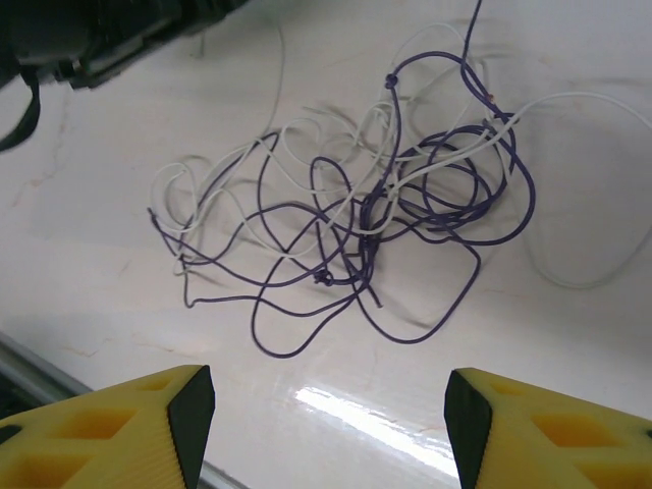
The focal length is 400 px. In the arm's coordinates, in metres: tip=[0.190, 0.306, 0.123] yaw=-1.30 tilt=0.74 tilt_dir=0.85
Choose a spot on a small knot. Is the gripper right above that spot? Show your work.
Small knot: at (392, 80)
Where the gripper would land: (431, 343)
Gap right in the image ≈ -0.015 m
Gap up in the image ≈ 0.136 m
Image right, in the arm's axes = (cos(yaw), sin(yaw)) = (cos(-1.30), sin(-1.30)) = (0.267, -0.964)
Image up, in the arm's axes = (-sin(yaw), cos(yaw)) = (0.964, 0.267)
Move = gap right × image right + gap up × image up = -0.015 × (0.267, -0.964) + 0.136 × (0.964, 0.267) = (0.127, 0.051) m
Goal = tip + move = (0.190, 0.306) + (0.127, 0.051) = (0.317, 0.357) m
Distance to move = √(0.127² + 0.051²) = 0.137 m
Lined up (within 0.02 m)? 0.137 ≥ 0.02, so no
